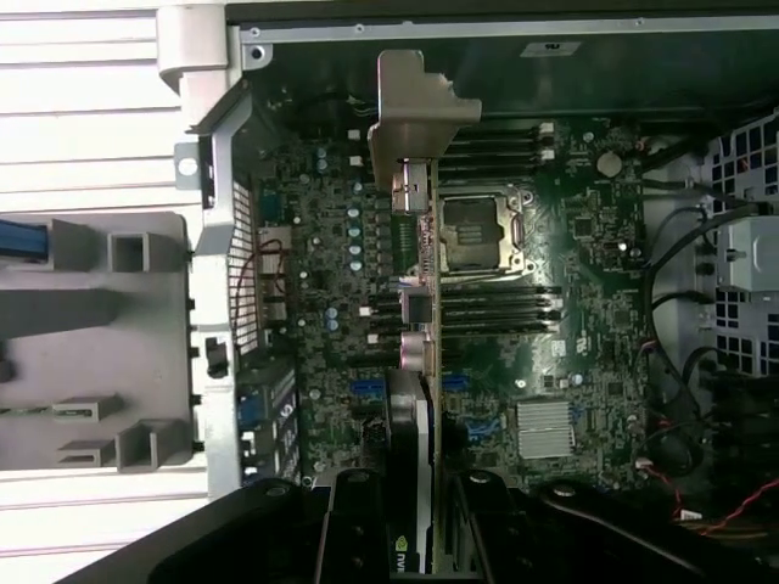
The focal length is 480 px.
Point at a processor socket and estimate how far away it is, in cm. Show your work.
Position in the image: (480, 219)
Opposite edges: (486, 187), (487, 273)
Apparent size = √((487 - 486)² + (273 - 187)²) = 86 px
Physical size ≈ 6.7 cm
Distance from the camera = focal length · physical size / apparent size = 480 · 6.7 / 86 = 37.4 cm
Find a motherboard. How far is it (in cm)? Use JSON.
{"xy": [542, 209], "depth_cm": 38.2}
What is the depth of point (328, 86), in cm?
29.8
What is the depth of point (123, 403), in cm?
39.1
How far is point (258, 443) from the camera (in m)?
0.274
